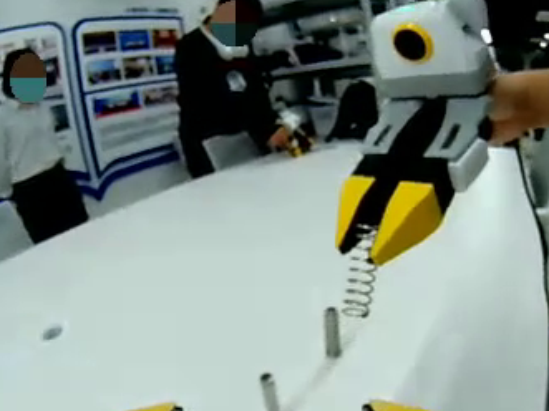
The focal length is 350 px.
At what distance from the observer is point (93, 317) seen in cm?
46.9

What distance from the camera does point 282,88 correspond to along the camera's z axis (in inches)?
128.23

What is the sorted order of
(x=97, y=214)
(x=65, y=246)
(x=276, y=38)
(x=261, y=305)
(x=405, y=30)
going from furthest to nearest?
1. (x=276, y=38)
2. (x=97, y=214)
3. (x=65, y=246)
4. (x=261, y=305)
5. (x=405, y=30)

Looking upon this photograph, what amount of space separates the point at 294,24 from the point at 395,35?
3.797 metres

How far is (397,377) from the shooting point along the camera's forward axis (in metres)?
0.296

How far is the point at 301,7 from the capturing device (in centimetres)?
244.3

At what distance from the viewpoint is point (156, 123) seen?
2474 mm

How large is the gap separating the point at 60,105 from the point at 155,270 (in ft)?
6.177

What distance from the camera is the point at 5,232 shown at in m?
0.895

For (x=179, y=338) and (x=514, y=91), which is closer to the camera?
(x=514, y=91)

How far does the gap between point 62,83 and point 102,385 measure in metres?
2.181

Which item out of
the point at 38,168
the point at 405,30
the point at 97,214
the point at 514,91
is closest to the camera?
the point at 405,30

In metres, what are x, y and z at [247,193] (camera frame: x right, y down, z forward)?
(-0.079, -0.038, 1.054)

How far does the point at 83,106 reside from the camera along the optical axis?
2.018 m

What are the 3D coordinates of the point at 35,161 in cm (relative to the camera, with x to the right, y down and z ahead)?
(-112.3, -23.8, 138.1)

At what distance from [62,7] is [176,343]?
240.7 cm

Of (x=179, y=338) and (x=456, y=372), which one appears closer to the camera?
(x=456, y=372)

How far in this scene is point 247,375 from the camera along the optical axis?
330mm

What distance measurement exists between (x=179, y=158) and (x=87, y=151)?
2.515 ft

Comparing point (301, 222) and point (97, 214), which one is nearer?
point (301, 222)

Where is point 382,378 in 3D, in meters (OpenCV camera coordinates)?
(0.106, 0.165, 0.298)

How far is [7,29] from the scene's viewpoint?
4.881 ft

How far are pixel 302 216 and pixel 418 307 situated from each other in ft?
1.353
